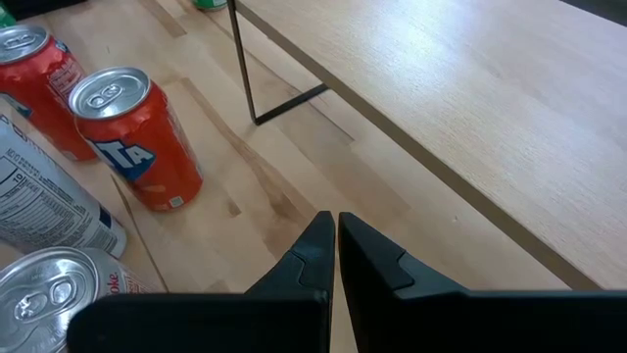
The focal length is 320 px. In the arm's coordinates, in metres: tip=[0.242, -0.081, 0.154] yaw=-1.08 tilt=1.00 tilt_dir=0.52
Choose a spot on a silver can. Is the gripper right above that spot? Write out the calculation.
Silver can: pixel (53, 282)
Where the gripper would land: (335, 329)
Gap right in the picture ~ -0.132 m
Gap up in the picture ~ -0.004 m
Picture right, in the arm's axes = (cos(yaw), sin(yaw)) = (cos(-1.08), sin(-1.08)) = (0.471, -0.882)
Picture up, in the arm's axes = (-sin(yaw), cos(yaw)) = (0.882, 0.471)
Move = gap right * picture right + gap up * picture up = -0.132 * (0.471, -0.882) + (-0.004) * (0.882, 0.471) = (-0.066, 0.115) m
New position = tip + move = (0.242, -0.081) + (-0.066, 0.115) = (0.176, 0.034) m
Distance to move = sqrt((-0.066)**2 + 0.115**2) = 0.133 m
Lined up (within 0.02 m)? 0.133 >= 0.02, so no
